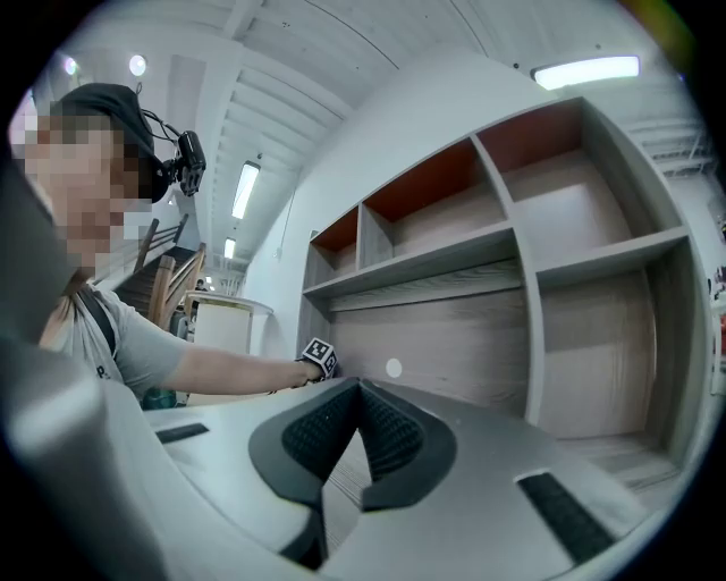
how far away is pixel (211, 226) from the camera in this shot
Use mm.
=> The depth is 2661 millimeters.
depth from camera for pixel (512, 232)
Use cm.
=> 18.1 centimeters, roughly.
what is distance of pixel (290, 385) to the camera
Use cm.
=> Roughly 39.4 centimeters.
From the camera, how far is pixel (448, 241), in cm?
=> It's 23.8 centimeters away.
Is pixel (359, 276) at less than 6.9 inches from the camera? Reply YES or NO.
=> NO
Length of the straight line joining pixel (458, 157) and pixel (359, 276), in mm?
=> About 337 millimeters, straight-line.
